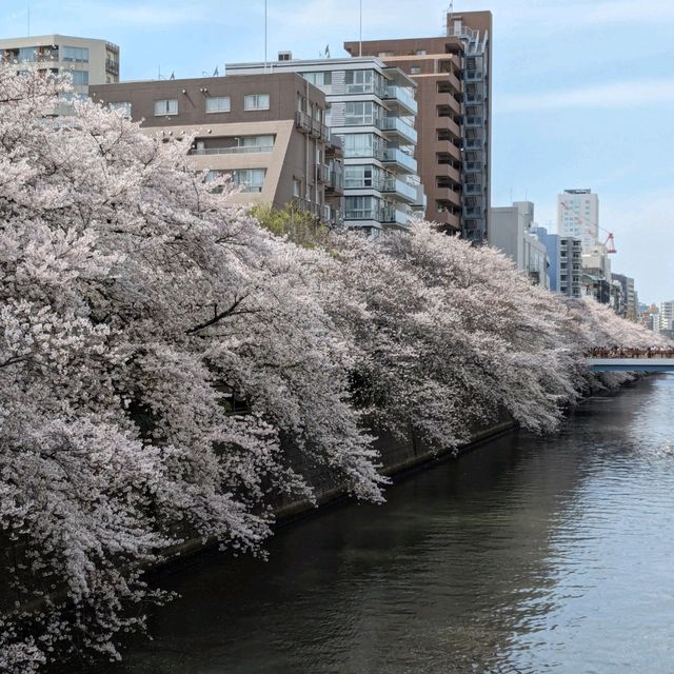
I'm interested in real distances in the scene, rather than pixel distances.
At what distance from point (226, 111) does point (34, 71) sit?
168ft

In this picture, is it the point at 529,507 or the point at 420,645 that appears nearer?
the point at 420,645

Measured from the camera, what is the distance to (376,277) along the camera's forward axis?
146 ft

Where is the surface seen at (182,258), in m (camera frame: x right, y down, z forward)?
(-2.99, -1.52, 21.14)

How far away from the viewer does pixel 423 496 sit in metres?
40.3

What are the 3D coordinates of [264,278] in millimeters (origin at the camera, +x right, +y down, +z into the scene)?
(-1566, -1269, 23703)

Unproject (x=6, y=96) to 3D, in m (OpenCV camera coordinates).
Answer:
(-5.86, -4.27, 19.38)

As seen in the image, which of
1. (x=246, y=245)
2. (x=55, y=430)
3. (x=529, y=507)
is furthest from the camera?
(x=529, y=507)

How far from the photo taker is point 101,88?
73375mm

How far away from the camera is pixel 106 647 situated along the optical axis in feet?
60.6

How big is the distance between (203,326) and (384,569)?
9.12 meters

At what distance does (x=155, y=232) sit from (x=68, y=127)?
5413mm

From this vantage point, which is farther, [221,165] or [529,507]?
[221,165]

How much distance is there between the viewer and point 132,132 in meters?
23.6

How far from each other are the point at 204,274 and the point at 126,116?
524cm

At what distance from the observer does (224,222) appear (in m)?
22.2

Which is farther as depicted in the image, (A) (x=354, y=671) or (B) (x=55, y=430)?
(A) (x=354, y=671)

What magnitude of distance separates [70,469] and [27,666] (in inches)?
155

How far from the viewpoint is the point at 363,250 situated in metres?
46.8

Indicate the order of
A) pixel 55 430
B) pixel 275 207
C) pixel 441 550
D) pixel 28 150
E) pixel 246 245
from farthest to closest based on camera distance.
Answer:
1. pixel 275 207
2. pixel 441 550
3. pixel 246 245
4. pixel 28 150
5. pixel 55 430

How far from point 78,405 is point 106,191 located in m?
3.74

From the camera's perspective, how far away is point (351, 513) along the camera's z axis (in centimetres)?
3581

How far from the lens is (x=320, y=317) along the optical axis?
27422mm
